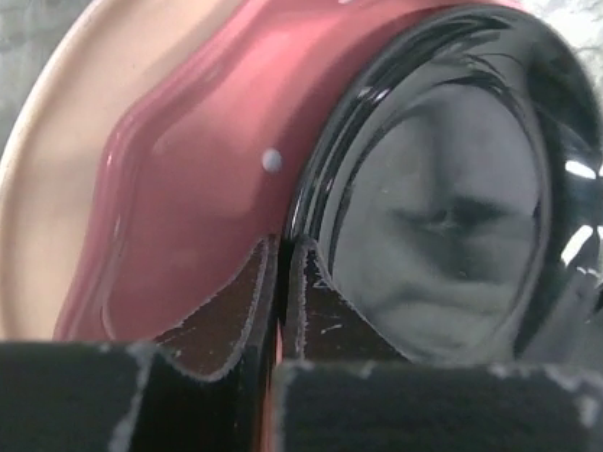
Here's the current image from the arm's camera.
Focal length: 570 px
The picture puts the point at (392, 129) at a depth of 6.9 inches.
By my estimate, the point at (576, 15) is 10.0 inches from the camera.
The depth of the point at (9, 35) is 5.1 inches.
